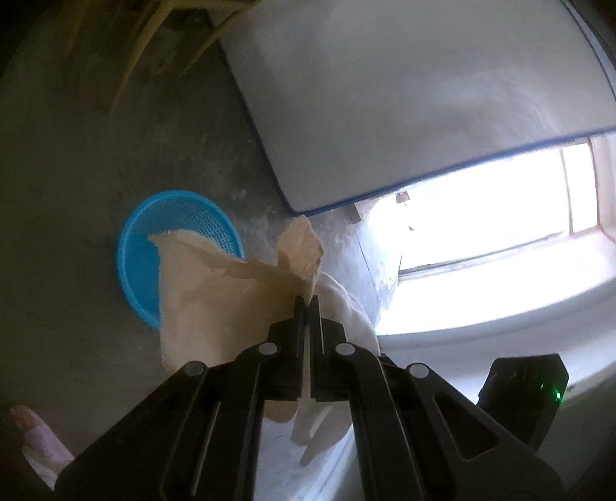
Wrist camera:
Query: Can you tell how far the surface at (x=284, y=322) is from the camera? Give it in mm. Use a full sentence.
Result: Along the camera's viewing axis, the surface at (x=284, y=322) is 101 mm out.
Query: Can you tell how far the surface at (x=280, y=173) is from the camera? Give it in mm. Use a full sentence.
Result: Along the camera's viewing axis, the surface at (x=280, y=173) is 946 mm out.
Query: Can you tell how far the surface at (x=187, y=118) is from the camera? Give it in mm. Use a full sentence.
Result: Along the camera's viewing axis, the surface at (x=187, y=118) is 619 mm out.
Query: Can you tell how far the surface at (x=326, y=253) is from the camera? Give it in mm. Use a full sentence.
Result: Along the camera's viewing axis, the surface at (x=326, y=253) is 1158 mm out.
Query: Can you tell how far the surface at (x=170, y=423) is from the camera? Give it in mm. Use a full sentence.
Result: Along the camera's viewing axis, the surface at (x=170, y=423) is 42 mm out.
